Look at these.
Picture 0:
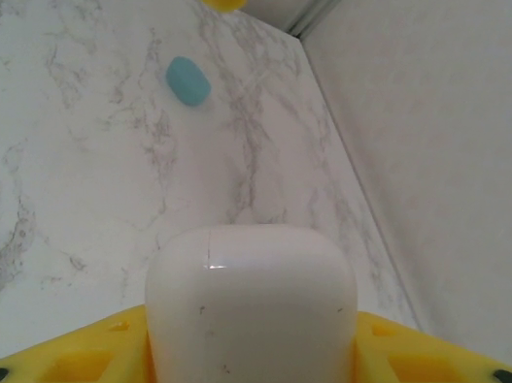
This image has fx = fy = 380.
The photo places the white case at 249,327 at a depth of 6.9 cm.
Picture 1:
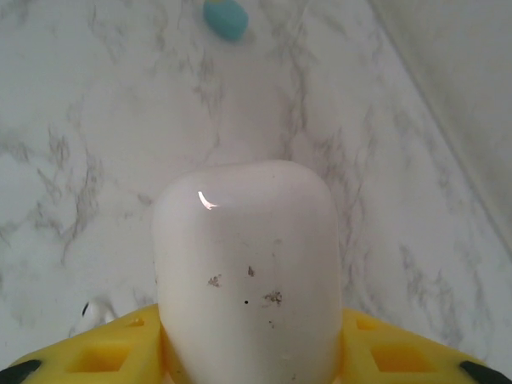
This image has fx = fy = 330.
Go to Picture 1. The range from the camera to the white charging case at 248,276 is 6.9 cm.
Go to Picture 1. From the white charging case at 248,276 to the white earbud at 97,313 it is 21.1 cm.
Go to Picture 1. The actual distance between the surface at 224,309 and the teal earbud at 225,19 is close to 39.3 cm.
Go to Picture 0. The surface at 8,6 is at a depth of 36.6 cm.
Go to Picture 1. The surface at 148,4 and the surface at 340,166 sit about 29.2 cm from each other.
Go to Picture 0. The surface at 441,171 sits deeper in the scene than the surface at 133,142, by 16.8 cm.
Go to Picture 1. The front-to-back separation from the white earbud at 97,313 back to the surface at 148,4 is 15.0 cm.
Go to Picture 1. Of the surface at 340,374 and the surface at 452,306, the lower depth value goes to the surface at 340,374.
